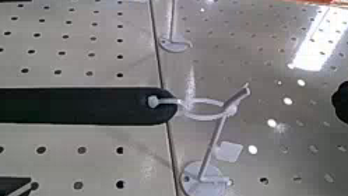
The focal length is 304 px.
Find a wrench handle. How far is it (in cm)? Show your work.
Location: (54, 105)
Endpoints: (65, 124), (66, 89)
Size in the image = sqrt((66 - 65)**2 + (124 - 89)**2) = 35 px
Physical size ~ 1.7 cm
Distance = focal length * physical size / size in the image = 304 * 1.7 / 35 = 14.8 cm
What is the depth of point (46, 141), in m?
0.23
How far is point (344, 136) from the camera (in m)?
0.29
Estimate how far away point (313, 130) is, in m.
0.28
